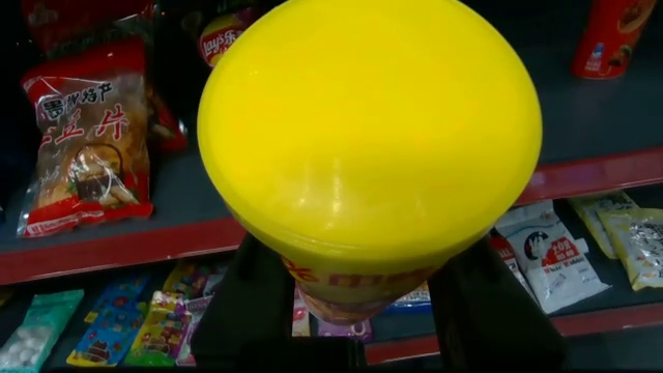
distance camera to the yellow-lid can at pixel [369, 135] - 6.1 centimetres
pixel [549, 187] z distance from camera - 36.4 centimetres
range the yellow-lid can at pixel [369, 135] to pixel [561, 208] - 90.7 centimetres
distance between pixel [549, 187] and pixel [457, 114] - 36.9 centimetres
pixel [145, 290]–pixel [373, 213] distance - 93.2 centimetres
d(pixel [97, 179], pixel [539, 37]) - 70.7 centimetres
